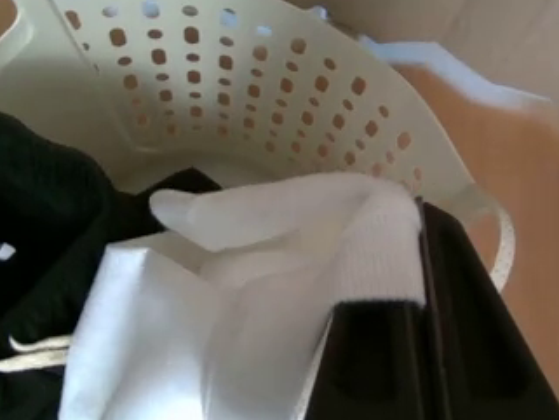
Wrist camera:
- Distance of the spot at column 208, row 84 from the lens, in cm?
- Looks like 63.6 centimetres.
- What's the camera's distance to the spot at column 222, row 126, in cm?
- It's roughly 69.0 centimetres from the lens.
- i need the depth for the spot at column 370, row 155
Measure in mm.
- Looks like 579 millimetres.
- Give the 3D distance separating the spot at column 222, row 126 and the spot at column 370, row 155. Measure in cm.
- Estimated: 19.8 centimetres.
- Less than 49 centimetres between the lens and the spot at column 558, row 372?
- No.
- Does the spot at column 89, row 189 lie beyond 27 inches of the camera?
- No.
